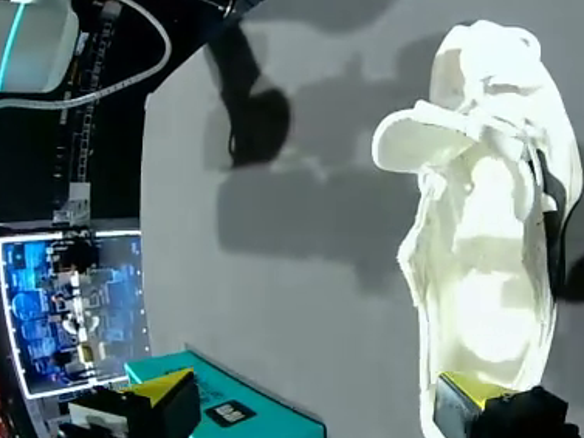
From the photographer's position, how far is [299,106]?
15.00 inches

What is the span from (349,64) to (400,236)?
0.641 feet

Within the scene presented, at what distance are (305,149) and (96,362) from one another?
591.3 cm

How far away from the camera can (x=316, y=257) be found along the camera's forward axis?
35.7 cm

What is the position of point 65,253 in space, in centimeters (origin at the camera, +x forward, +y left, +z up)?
(458.3, 385.8, -43.1)

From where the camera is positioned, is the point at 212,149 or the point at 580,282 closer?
the point at 580,282

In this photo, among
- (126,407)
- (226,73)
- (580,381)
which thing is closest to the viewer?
(126,407)

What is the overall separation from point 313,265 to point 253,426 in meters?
0.21

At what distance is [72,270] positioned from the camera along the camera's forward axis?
183.14 inches

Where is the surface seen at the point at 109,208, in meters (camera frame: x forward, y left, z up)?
(2.045, 1.280, 0.110)

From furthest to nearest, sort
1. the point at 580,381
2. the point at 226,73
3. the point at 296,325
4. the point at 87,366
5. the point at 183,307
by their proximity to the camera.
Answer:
1. the point at 87,366
2. the point at 183,307
3. the point at 226,73
4. the point at 296,325
5. the point at 580,381

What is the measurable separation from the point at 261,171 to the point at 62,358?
6082 millimetres

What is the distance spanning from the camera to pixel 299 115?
0.38m

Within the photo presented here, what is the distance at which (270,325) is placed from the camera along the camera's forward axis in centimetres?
41.6

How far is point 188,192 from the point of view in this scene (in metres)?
0.59

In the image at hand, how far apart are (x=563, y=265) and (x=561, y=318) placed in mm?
41

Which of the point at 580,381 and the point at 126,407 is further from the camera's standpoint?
the point at 580,381

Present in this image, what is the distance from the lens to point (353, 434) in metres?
0.31

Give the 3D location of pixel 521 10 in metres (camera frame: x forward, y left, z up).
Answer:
(0.192, -0.189, 0.196)

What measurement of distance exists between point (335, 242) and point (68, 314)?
5.98 m

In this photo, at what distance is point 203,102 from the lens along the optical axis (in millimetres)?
560

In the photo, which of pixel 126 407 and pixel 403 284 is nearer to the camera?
pixel 126 407

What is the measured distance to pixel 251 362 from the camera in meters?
0.45
